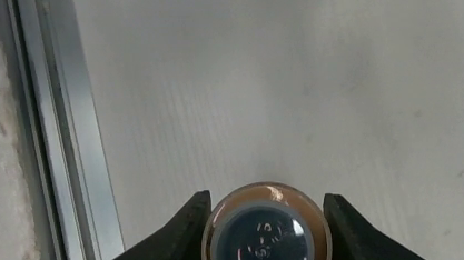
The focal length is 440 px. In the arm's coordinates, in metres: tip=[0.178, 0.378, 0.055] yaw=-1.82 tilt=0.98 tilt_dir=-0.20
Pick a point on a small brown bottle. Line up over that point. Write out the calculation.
Small brown bottle: pixel (266, 250)
Spot straight below the gripper: (265, 204)
Gap right in the picture ~ 0.003 m
Gap up in the picture ~ -0.011 m
Picture right, in the arm's axes = (cos(yaw), sin(yaw)) = (cos(-1.82), sin(-1.82)) = (-0.247, -0.969)
Picture up, in the arm's axes = (-sin(yaw), cos(yaw)) = (0.969, -0.247)
Move = gap right * picture right + gap up * picture up = 0.003 * (-0.247, -0.969) + (-0.011) * (0.969, -0.247) = (-0.011, 0.000) m
Goal = tip + move = (0.178, 0.378) + (-0.011, 0.000) = (0.167, 0.378) m
Length of the move = sqrt((-0.011)**2 + 0.000**2) = 0.011 m
Lined up before moving (within 0.02 m)? 0.011 < 0.02, so yes
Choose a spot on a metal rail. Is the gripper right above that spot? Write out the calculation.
Metal rail: pixel (45, 89)
Spot straight below the gripper: (265, 204)
Gap right in the picture ~ -0.127 m
Gap up in the picture ~ 0.063 m
Picture right, in the arm's axes = (cos(yaw), sin(yaw)) = (cos(-1.82), sin(-1.82)) = (-0.247, -0.969)
Picture up, in the arm's axes = (-sin(yaw), cos(yaw)) = (0.969, -0.247)
Move = gap right * picture right + gap up * picture up = -0.127 * (-0.247, -0.969) + 0.063 * (0.969, -0.247) = (0.092, 0.108) m
Goal = tip + move = (0.178, 0.378) + (0.092, 0.108) = (0.270, 0.486) m
Length of the move = sqrt(0.092**2 + 0.108**2) = 0.142 m
Lined up (within 0.02 m)? 0.142 >= 0.02, so no
